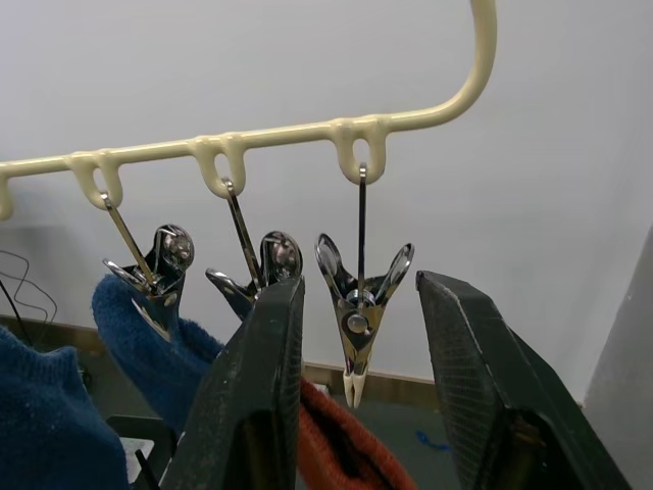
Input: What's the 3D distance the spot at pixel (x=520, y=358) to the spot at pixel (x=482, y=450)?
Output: 0.7 inches
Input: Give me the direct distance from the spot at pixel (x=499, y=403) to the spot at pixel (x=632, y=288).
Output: 34.3 inches
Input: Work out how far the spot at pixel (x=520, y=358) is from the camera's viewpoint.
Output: 2.6 inches
